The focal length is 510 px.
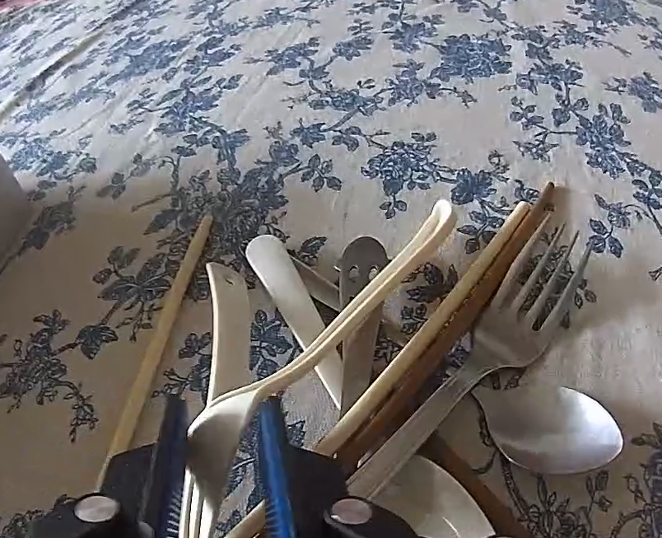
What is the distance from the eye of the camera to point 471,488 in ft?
0.43

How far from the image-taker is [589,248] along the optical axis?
18.6cm

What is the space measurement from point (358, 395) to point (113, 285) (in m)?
0.11

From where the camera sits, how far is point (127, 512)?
0.245 feet

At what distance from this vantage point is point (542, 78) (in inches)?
10.61

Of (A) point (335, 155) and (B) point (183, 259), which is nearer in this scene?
(B) point (183, 259)

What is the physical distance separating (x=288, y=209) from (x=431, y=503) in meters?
0.13

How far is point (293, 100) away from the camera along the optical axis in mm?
273

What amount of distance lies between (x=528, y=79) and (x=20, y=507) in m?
0.32

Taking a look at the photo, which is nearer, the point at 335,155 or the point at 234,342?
the point at 234,342

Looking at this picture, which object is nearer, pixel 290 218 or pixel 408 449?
pixel 408 449

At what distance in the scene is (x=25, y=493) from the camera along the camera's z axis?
136 millimetres

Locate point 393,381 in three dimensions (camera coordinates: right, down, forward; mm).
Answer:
(19, 32, 144)

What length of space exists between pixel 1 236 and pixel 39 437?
0.12 m

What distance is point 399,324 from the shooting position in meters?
0.17

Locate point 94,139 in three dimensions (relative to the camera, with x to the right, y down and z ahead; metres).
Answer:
(-0.140, -0.080, 0.275)

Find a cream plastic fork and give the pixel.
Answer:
(216, 440)

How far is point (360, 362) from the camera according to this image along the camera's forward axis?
0.16 meters
